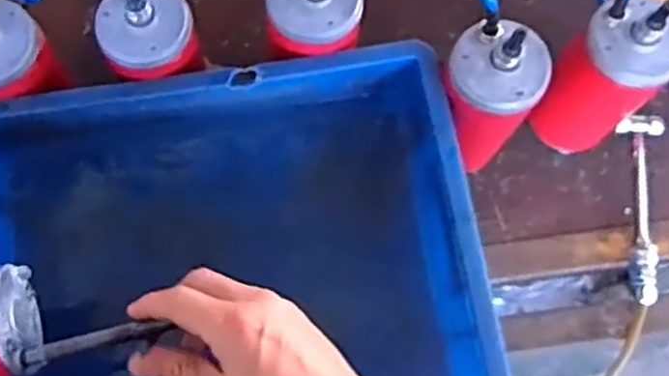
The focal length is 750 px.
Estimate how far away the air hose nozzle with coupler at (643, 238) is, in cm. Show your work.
Opposite edges: (645, 116), (639, 305)
Real size ~ 17.6 cm
Apparent size = sqrt((645 - 639)**2 + (305 - 116)**2) = 189 px
Distance from the camera = focal length * real size / apparent size = 750 * 17.6 / 189 = 69.8 cm
